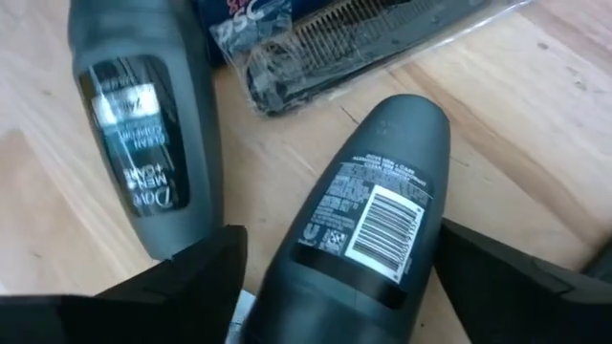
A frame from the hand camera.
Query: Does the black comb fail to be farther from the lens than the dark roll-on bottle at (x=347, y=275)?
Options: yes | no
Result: no
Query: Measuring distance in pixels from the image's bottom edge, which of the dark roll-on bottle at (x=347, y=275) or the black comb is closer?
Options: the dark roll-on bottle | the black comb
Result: the dark roll-on bottle
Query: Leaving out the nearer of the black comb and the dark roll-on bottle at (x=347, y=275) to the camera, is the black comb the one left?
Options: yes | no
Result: yes
